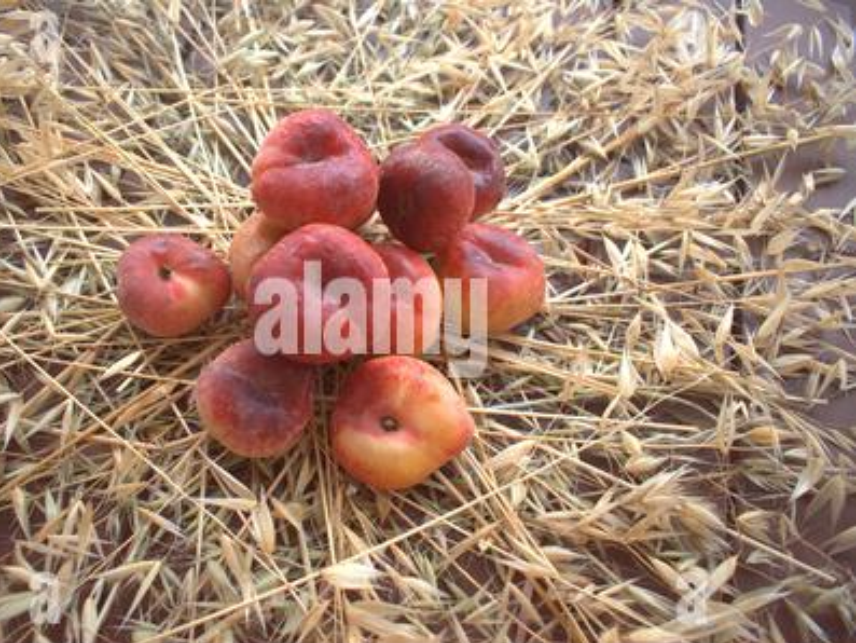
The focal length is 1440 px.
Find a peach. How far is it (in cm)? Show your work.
Location: (397, 423)
Edges: (333, 445), (462, 400)
Size in pixels = sqrt((462 - 333)^2 + (445 - 400)^2) = 137 px
True size ≈ 6.2 cm
Depth = focal length * true size / size in pixels = 1440 * 6.2 / 137 = 65.2 cm
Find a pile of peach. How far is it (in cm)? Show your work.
Location: (324, 231)
Edges: (195, 395), (501, 180)
Size in pixels = sqrt((501 - 195)^2 + (395 - 180)^2) = 374 px
True size ≈ 17.2 cm
Depth = focal length * true size / size in pixels = 1440 * 17.2 / 374 = 66.2 cm
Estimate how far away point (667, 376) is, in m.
0.694
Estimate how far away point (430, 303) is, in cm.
65.9
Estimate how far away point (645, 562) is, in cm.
64.6
